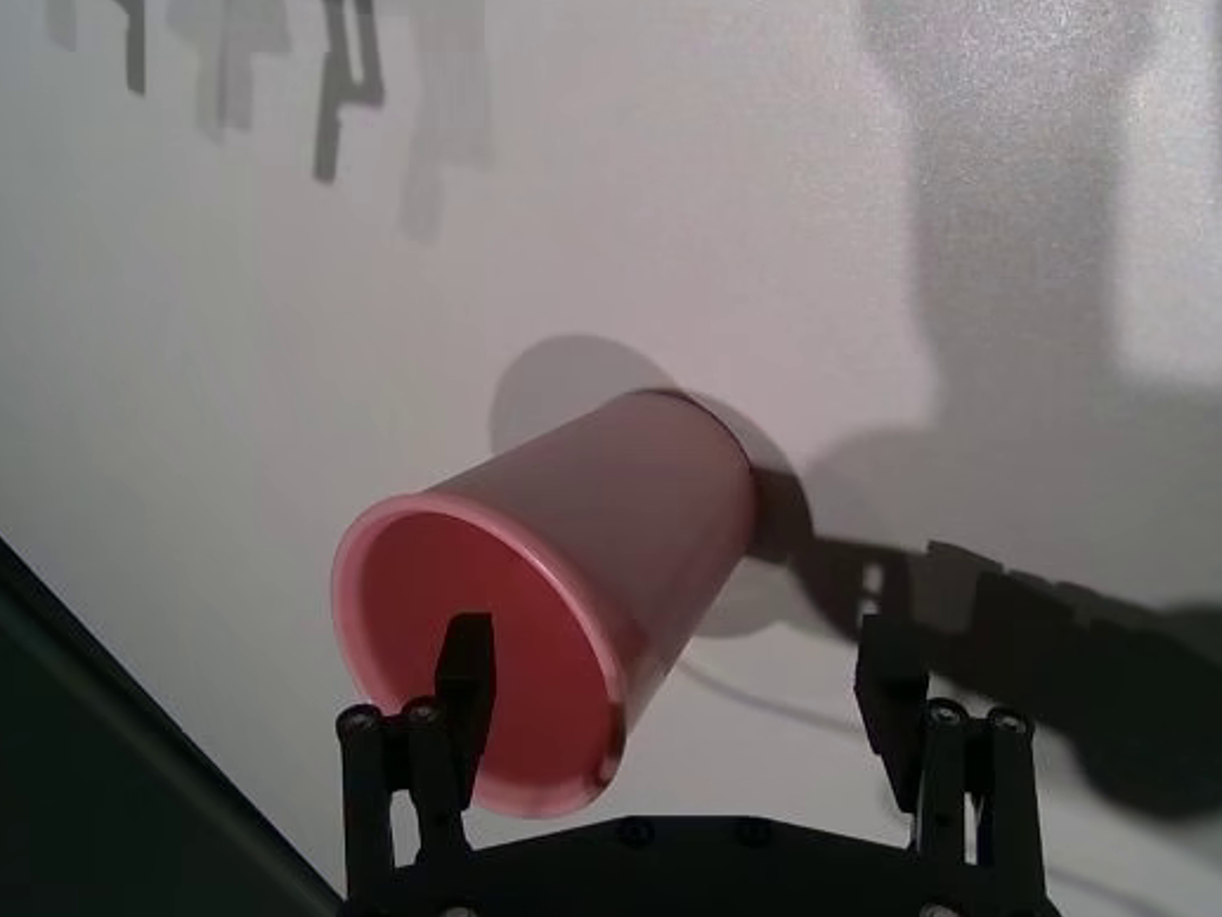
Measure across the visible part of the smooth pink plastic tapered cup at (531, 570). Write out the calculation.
Real span ≈ 5.9 cm
Edges: (405, 496), (676, 655)
Span in the image = √((676 - 405)² + (655 - 496)²) = 314 px
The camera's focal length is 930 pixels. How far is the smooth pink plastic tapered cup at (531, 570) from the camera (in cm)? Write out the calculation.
Distance = focal length × real span / span in the image = 930 × 5.9 / 314 = 17.5 cm
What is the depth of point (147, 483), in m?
0.363
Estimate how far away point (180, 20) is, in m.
0.274
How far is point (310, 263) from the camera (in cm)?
27.9
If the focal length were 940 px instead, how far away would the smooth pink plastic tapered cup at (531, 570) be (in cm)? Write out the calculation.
Distance = focal length × real span / span in the image = 940 × 5.9 / 314 = 17.7 cm
